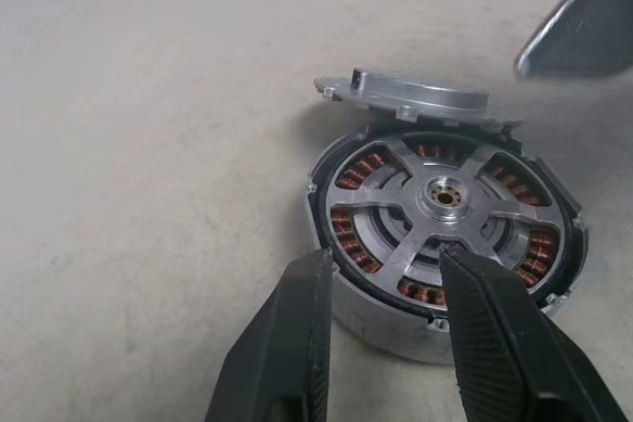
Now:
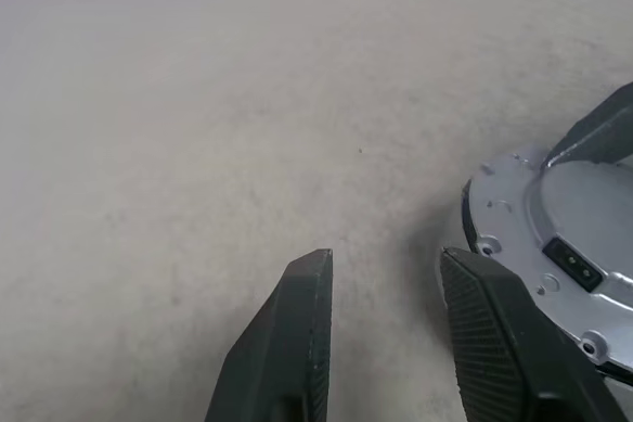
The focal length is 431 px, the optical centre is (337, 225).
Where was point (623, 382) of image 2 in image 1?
hidden
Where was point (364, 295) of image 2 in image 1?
hidden
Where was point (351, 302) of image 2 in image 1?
hidden
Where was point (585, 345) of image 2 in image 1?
hidden
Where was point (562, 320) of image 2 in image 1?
hidden
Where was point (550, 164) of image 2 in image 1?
moved
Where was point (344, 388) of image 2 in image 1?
hidden
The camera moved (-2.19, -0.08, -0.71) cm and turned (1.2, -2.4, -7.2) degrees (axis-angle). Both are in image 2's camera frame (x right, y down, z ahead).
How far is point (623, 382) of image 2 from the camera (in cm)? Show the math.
Same point in image 1: hidden, so can't triangulate
Estimated depth ≈ 10.6 cm
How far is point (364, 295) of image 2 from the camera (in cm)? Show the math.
Same point in image 1: hidden, so can't triangulate
Estimated depth ≈ 12.0 cm
